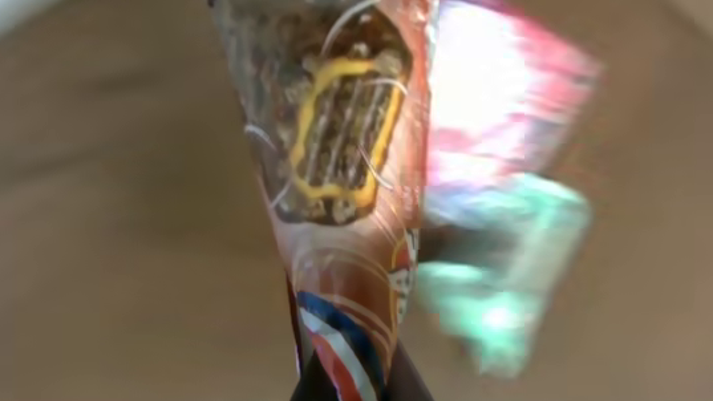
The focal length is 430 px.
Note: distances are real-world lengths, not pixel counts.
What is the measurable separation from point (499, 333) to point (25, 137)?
0.984ft

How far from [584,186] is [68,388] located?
13.60 inches

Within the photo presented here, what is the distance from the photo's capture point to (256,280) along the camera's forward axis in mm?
256

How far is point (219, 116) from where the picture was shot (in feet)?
0.91

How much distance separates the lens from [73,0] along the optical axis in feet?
0.93

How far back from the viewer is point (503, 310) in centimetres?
23.0

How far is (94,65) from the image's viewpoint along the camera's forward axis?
274mm

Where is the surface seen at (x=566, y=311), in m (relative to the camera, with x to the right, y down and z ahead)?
(0.137, 0.073, 0.280)

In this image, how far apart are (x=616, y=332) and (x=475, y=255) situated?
122mm

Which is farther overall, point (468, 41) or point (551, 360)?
point (551, 360)

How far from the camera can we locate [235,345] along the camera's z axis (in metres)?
0.24

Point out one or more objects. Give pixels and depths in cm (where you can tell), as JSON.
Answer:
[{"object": "pink packet", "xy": [501, 80], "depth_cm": 24.7}, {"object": "brown snack bar", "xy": [328, 146]}]

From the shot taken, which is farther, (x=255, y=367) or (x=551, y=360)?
(x=551, y=360)

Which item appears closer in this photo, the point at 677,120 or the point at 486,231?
the point at 486,231

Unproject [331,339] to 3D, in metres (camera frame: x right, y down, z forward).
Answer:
(-0.004, 0.025, 0.076)

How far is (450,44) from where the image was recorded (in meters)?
0.24

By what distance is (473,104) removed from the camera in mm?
241

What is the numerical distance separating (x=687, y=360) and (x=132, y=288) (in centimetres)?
35.6
